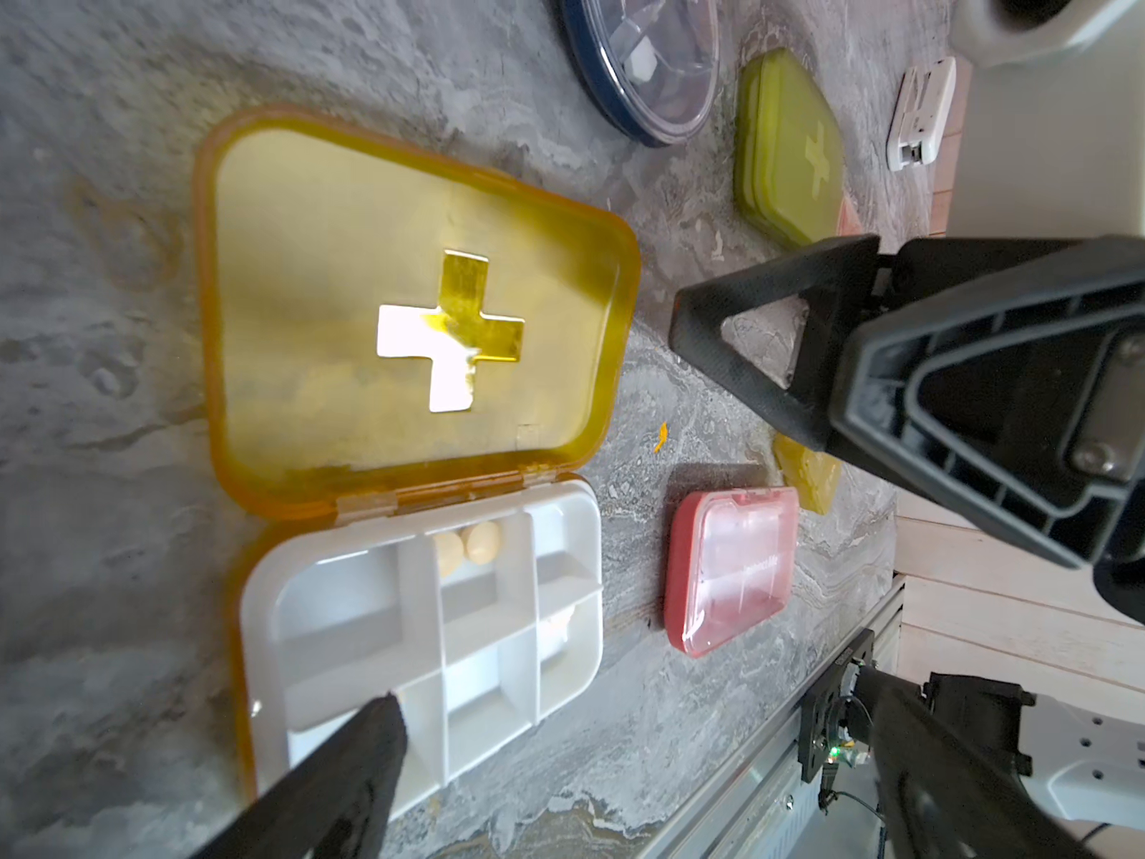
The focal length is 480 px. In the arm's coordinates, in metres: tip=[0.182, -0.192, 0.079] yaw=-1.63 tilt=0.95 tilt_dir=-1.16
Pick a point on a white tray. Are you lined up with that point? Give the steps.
White tray: at (423, 618)
Spot straight below the gripper: (484, 631)
Error right in the picture: about -0.014 m
Error up in the picture: about 0.007 m
Picture right, in the arm's axes = (cos(yaw), sin(yaw)) = (cos(-1.63), sin(-1.63)) = (-0.059, -0.998)
Picture up, in the arm's axes = (-sin(yaw), cos(yaw)) = (0.998, -0.059)
Move = error right * picture right + error up * picture up = -0.014 * (-0.059, -0.998) + 0.007 * (0.998, -0.059) = (0.008, 0.014) m
Goal = tip + move = (0.182, -0.192) + (0.008, 0.014) = (0.190, -0.178) m
Length of the move = sqrt(0.008^2 + 0.014^2) = 0.016 m
Lined up (within 0.02 m)? 0.016 < 0.02, so yes
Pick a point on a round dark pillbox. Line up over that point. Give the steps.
Round dark pillbox: at (646, 60)
Spot straight below the gripper: (484, 631)
Error right in the picture: about 0.060 m
Error up in the picture: about 0.158 m
Picture right, in the arm's axes = (cos(yaw), sin(yaw)) = (cos(-1.63), sin(-1.63)) = (-0.059, -0.998)
Picture up, in the arm's axes = (-sin(yaw), cos(yaw)) = (0.998, -0.059)
Move = error right * picture right + error up * picture up = 0.060 * (-0.059, -0.998) + 0.158 * (0.998, -0.059) = (0.154, -0.069) m
Goal = tip + move = (0.182, -0.192) + (0.154, -0.069) = (0.336, -0.261) m
Length of the move = sqrt(0.154^2 + (-0.069)^2) = 0.169 m
Lined up already (within 0.02 m)? 0.169 >= 0.02, so no
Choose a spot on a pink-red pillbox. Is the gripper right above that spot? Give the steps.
Pink-red pillbox: at (731, 565)
Spot straight below the gripper: (484, 631)
Error right in the picture: about 0.120 m
Error up in the picture: about -0.014 m, after correcting for the viewing angle (in raw pixels, the point is above the landing spot)
Picture right, in the arm's axes = (cos(yaw), sin(yaw)) = (cos(-1.63), sin(-1.63)) = (-0.059, -0.998)
Picture up, in the arm's axes = (-sin(yaw), cos(yaw)) = (0.998, -0.059)
Move = error right * picture right + error up * picture up = 0.120 * (-0.059, -0.998) + (-0.014) * (0.998, -0.059) = (-0.021, -0.119) m
Goal = tip + move = (0.182, -0.192) + (-0.021, -0.119) = (0.161, -0.311) m
Length of the move = sqrt((-0.021)^2 + (-0.119)^2) = 0.121 m
Lined up (within 0.02 m)? 0.121 >= 0.02, so no
